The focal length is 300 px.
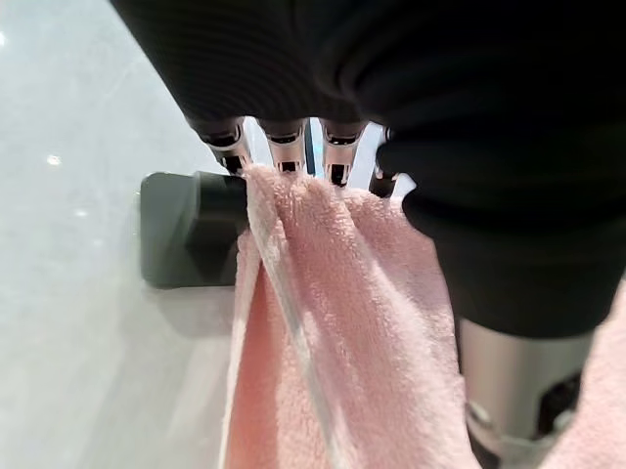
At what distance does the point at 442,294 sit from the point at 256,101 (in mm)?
142

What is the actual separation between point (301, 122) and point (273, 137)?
15mm

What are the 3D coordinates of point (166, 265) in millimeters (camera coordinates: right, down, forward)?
(-88, 8, 175)

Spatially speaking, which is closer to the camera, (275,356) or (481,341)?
(481,341)

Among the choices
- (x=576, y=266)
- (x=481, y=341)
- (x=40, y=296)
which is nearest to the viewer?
(x=576, y=266)

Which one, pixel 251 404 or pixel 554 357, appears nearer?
pixel 554 357

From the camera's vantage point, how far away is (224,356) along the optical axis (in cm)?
17.7

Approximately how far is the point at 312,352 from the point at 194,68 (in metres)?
0.134

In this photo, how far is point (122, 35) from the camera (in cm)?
19.4

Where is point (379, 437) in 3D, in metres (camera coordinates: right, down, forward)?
(0.029, 0.095, 0.157)

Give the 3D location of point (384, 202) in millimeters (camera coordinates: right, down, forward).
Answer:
(36, -27, 176)

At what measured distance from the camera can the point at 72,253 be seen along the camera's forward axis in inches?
6.28

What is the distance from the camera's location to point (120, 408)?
0.153 m

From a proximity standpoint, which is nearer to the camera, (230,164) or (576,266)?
(576,266)

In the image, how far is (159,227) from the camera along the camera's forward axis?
178 millimetres

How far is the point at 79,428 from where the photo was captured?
5.69 inches

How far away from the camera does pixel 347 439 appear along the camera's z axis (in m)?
0.156

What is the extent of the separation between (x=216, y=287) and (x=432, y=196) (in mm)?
149

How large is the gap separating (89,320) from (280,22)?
165 millimetres

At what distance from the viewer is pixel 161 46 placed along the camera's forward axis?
0.232 feet

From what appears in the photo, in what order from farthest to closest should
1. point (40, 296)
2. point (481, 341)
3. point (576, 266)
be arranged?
point (40, 296)
point (481, 341)
point (576, 266)

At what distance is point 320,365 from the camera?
0.163 m

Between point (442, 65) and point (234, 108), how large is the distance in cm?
6.3
